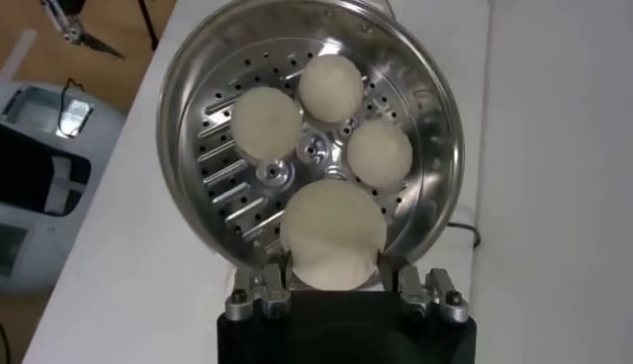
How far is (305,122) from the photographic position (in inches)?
14.91

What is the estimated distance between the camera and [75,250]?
1.368ft

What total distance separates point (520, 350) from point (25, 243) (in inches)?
43.73

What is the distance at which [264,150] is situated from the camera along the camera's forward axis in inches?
13.41

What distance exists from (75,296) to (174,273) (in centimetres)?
11.7

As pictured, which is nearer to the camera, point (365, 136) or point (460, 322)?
point (460, 322)

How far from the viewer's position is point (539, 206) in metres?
0.549

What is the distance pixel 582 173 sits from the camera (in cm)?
53.8

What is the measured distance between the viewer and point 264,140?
33.8 centimetres

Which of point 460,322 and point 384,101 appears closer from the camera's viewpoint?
point 460,322

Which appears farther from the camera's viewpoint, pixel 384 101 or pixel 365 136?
pixel 384 101

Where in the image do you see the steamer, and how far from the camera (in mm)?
[427,119], 376 mm

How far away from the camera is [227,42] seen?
33.8 centimetres

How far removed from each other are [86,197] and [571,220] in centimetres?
110.2

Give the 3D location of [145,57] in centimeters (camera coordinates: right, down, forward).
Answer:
(-69.0, -49.7, 127.3)

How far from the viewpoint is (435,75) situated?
0.351 m

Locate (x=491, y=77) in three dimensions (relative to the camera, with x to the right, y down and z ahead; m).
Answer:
(0.359, -0.222, 0.677)

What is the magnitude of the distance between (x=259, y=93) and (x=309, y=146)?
0.264 feet
